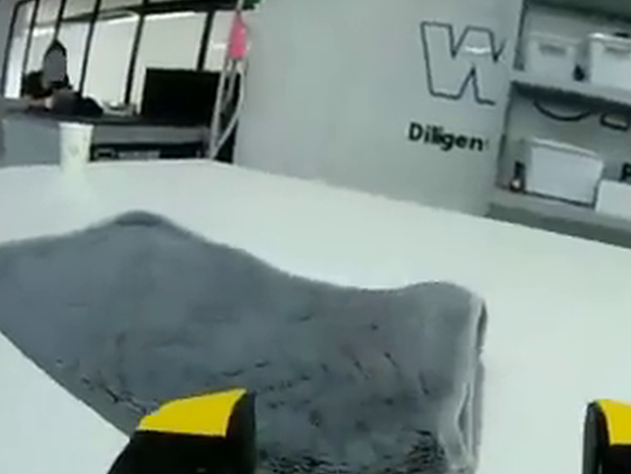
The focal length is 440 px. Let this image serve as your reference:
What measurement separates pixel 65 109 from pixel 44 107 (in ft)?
0.701

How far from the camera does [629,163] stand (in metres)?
2.017

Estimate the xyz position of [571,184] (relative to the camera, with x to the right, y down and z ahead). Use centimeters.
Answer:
(123.5, -24.4, 188.2)

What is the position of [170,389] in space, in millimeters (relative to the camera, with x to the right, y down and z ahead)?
(-73, 74, 199)

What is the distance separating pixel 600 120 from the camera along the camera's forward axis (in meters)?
2.052

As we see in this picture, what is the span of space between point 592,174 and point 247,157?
7.041ft

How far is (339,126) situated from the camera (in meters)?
2.743

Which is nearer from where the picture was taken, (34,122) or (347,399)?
(347,399)

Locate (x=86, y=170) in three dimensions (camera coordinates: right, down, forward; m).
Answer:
(-0.451, -0.117, 0.773)

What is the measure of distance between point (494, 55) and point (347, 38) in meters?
0.914

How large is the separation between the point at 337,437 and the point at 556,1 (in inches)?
100.52

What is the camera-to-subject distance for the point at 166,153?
2.695 meters

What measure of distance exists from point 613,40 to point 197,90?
3.026 meters

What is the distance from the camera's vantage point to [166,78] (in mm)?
3582

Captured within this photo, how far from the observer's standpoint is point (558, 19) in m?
2.016

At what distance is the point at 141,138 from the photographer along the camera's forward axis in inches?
96.34

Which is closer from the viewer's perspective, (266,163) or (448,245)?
(448,245)

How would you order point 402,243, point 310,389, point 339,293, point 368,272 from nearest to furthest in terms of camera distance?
point 310,389
point 339,293
point 368,272
point 402,243

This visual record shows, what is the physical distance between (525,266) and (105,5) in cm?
547.3

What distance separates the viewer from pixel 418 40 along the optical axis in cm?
244.4

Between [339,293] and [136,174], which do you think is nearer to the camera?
[339,293]

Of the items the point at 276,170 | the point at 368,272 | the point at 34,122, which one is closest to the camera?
the point at 368,272

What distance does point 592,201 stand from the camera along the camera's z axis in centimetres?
184.2
